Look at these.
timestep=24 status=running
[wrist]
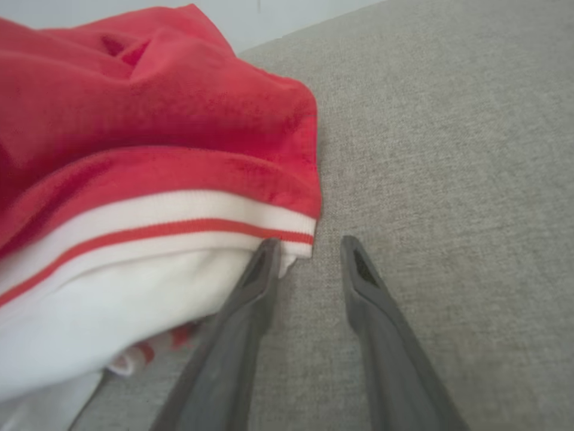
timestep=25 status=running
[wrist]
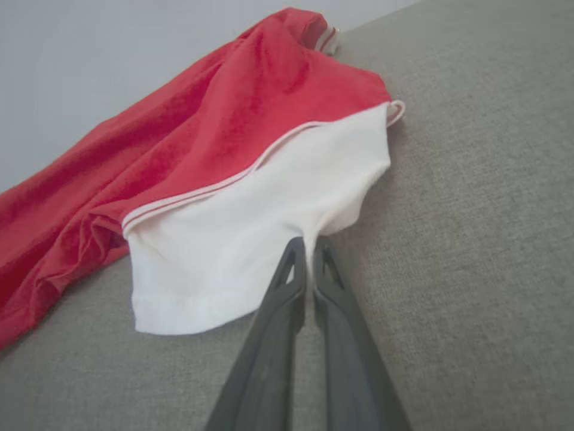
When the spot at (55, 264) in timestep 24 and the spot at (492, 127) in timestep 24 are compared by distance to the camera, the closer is the spot at (55, 264) in timestep 24.
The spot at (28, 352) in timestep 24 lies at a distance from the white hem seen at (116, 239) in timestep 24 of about 3.6 cm.
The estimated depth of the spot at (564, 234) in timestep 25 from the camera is 9.5 cm.
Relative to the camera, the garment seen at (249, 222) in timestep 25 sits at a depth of 15.1 cm.
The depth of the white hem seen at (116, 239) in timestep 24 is 7.9 cm.
